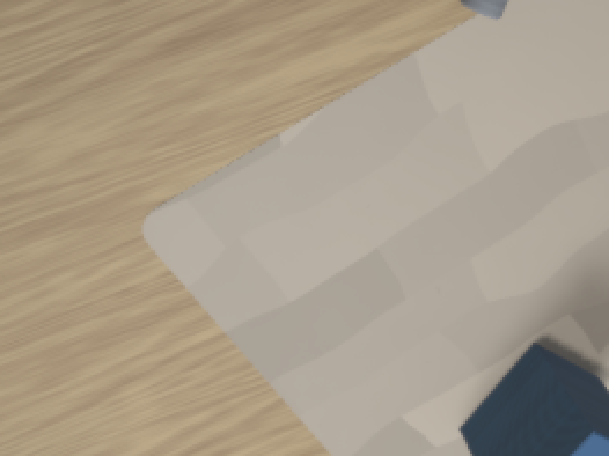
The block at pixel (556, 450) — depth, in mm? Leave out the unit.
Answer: 319
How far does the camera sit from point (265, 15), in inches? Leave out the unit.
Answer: 11.0
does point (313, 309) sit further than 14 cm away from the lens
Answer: Yes
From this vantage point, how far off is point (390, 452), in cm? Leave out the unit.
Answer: 38.0
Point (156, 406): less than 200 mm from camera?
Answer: No
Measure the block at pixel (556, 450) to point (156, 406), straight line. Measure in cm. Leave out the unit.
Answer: 16.7
